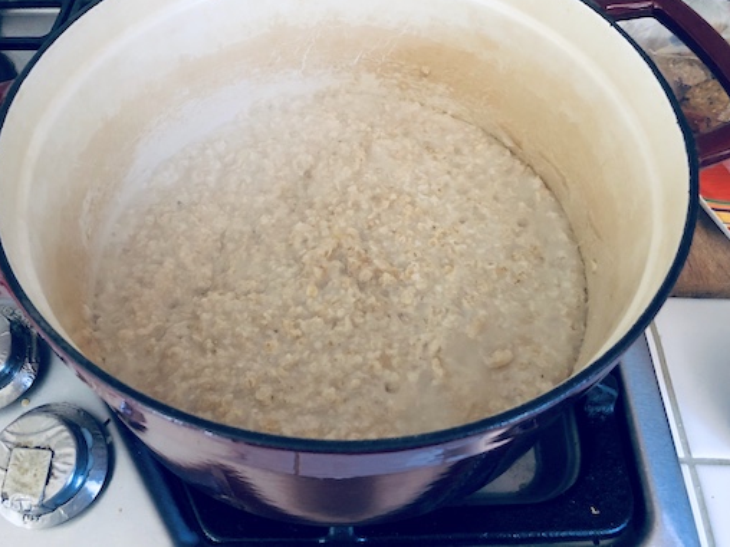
foreground pick, the pot rim near (358, 445) vs the metal knob dial near (48, 465): the pot rim
the metal knob dial near (48, 465) grip opening: 55 mm
